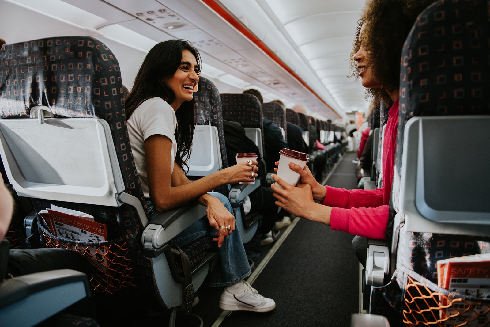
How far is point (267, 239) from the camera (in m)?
2.980
